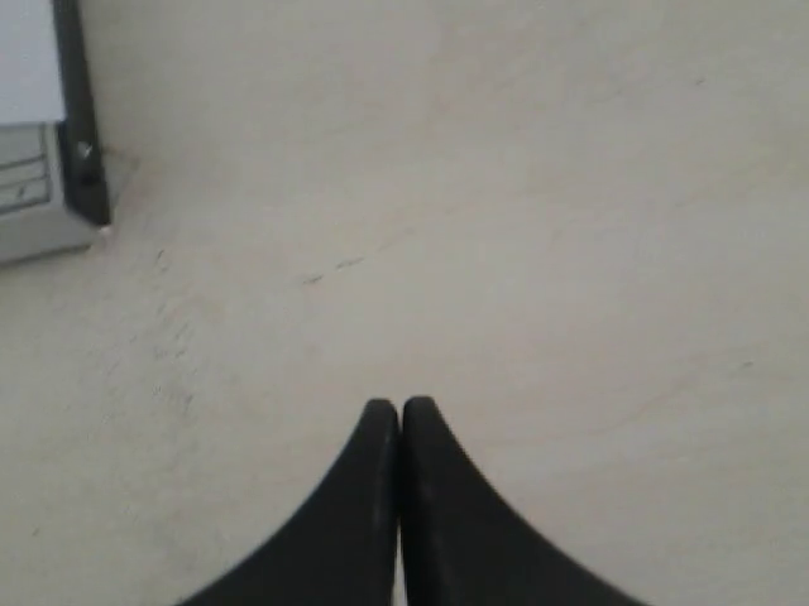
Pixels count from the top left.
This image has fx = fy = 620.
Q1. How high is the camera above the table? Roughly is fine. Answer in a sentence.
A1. The camera is at 9 inches.

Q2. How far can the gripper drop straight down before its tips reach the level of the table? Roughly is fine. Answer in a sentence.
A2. The tips are 4 inches up.

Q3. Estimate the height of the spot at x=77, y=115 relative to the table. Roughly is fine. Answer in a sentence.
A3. It's 1 inch up.

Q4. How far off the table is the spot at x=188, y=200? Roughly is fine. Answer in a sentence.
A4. It's 0 inches up.

